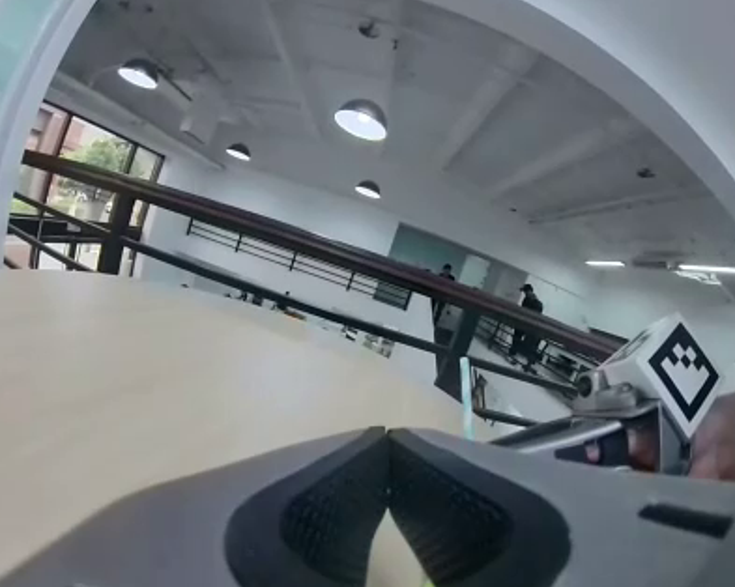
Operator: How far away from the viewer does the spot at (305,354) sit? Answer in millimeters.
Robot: 545
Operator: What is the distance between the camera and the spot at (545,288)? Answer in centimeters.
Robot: 598.1
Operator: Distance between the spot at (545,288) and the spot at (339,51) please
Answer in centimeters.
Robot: 628.7
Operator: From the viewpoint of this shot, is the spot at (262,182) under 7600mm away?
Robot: yes
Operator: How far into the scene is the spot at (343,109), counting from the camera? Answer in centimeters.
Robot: 219.5
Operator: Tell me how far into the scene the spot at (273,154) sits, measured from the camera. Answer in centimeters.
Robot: 581.7
